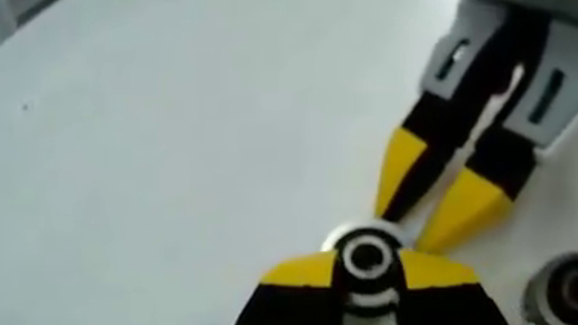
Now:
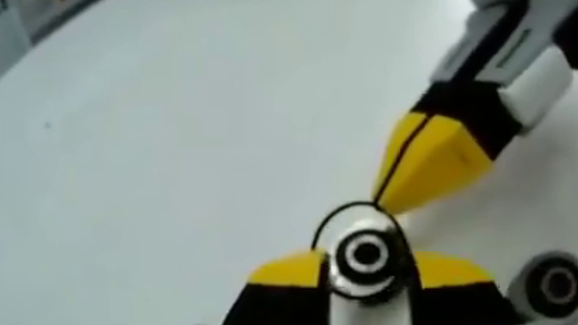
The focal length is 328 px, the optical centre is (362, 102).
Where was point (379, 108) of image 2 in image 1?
[377, 93]
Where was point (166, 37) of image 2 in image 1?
[151, 17]
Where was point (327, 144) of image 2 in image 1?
[320, 131]
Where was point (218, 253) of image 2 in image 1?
[198, 252]
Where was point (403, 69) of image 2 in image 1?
[403, 54]
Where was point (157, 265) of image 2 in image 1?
[130, 264]
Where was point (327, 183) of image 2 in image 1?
[320, 174]
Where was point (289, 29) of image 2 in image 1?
[280, 10]
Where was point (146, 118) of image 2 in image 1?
[125, 101]
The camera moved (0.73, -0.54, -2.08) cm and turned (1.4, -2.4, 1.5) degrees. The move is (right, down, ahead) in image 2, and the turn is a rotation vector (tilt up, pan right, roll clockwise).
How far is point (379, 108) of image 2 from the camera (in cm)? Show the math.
Match in image 1: (377, 93)
Lens distortion: small
Corrected for the turn = (377, 93) rotated by (-1.4, 2.4, -1.5) degrees = (391, 100)
Parallax in x = 391 - 379 = 12 px
Pixels from centre = 391 - 362 = 29 px
Depth = (focal length * move right - pixels from centre * move ahead) / parallax = (328 * 0.73 - 29 * (-2.08)) / 12 = (239.44 - (-60.32)) / 12 = 299.76 / 12 = 25.0 cm
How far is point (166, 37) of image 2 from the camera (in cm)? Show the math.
Match in image 1: (151, 17)
Lens distortion: too large to triangulate
Estimated depth ~ 40.4 cm
